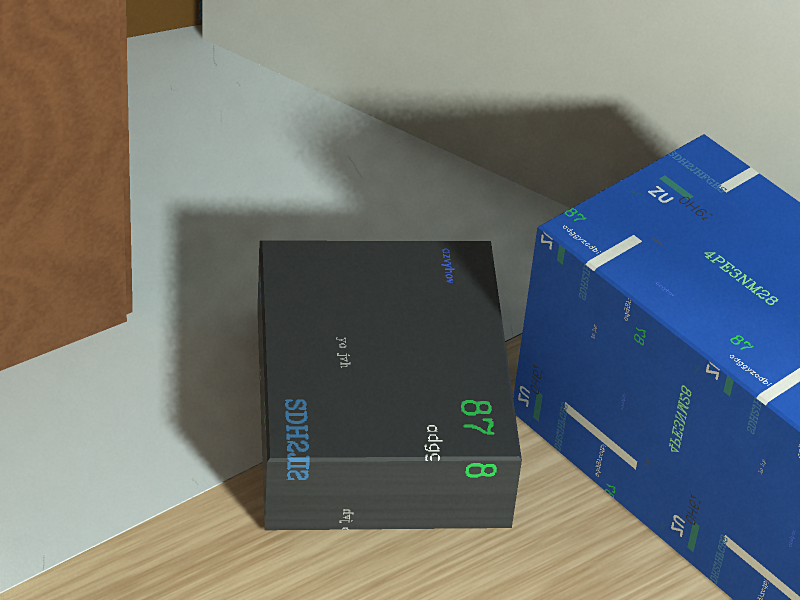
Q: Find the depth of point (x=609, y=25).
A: 70.3 centimeters
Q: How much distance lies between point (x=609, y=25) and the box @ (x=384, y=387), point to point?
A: 13.8 centimeters
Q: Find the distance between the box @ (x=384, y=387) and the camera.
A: 65.1 centimeters
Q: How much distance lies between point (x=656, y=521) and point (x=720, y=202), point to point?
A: 9.2 centimeters
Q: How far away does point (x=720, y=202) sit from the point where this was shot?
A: 64.9 centimeters
